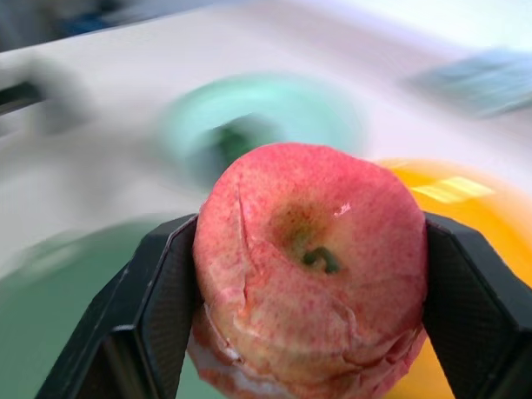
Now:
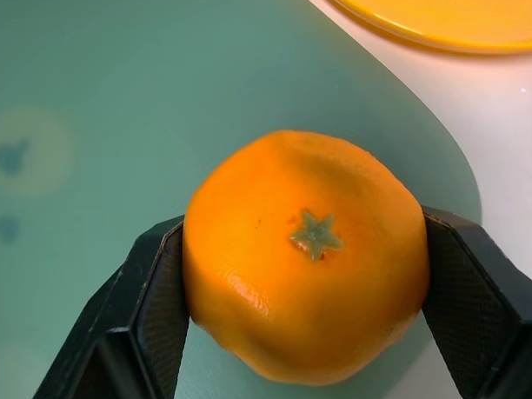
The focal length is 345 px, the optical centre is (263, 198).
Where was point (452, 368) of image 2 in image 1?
on the gripper
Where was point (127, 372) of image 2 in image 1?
on the gripper
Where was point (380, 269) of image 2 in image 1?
moved
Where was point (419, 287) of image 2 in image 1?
on the gripper
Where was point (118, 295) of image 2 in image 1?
on the gripper
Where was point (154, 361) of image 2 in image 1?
on the gripper
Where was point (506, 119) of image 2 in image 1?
out of view
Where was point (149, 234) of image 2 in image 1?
on the gripper
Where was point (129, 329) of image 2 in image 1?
on the gripper
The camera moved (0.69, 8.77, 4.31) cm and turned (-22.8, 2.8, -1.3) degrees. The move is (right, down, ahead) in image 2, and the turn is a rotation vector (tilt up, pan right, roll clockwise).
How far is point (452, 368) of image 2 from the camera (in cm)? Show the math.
In image 1: it moves with the camera, so can't triangulate
Depth ~ 7.4 cm
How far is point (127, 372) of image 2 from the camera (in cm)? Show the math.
In image 1: it moves with the camera, so can't triangulate
Depth ~ 6.1 cm
